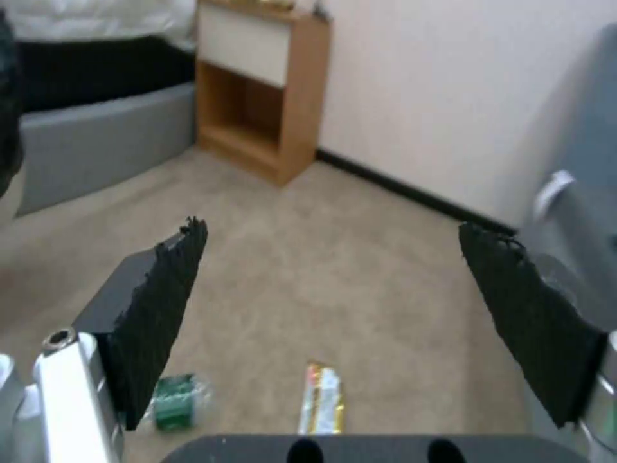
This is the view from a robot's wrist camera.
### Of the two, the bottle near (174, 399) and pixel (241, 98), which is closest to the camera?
bottle near (174, 399)

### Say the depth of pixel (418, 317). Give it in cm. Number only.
80.1

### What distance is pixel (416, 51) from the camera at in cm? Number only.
113.2

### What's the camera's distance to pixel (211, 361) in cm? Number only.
61.4

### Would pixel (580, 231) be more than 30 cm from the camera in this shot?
yep

